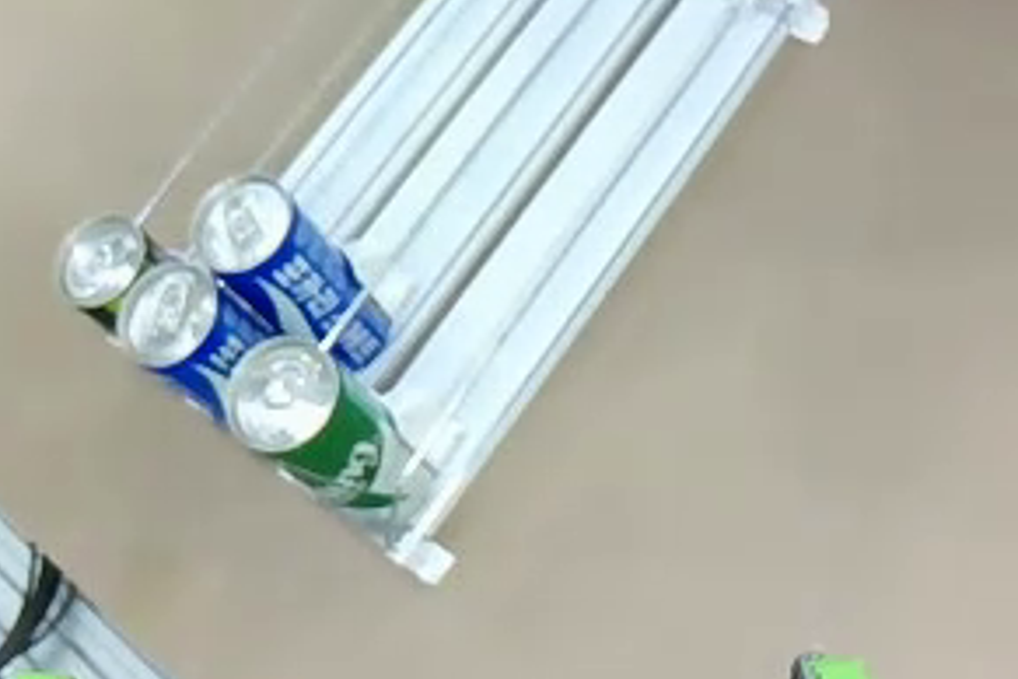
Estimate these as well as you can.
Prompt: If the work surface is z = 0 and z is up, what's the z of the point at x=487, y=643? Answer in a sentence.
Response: Its height is 0.000 m.

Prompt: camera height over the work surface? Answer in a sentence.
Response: The camera is at 0.594 m.

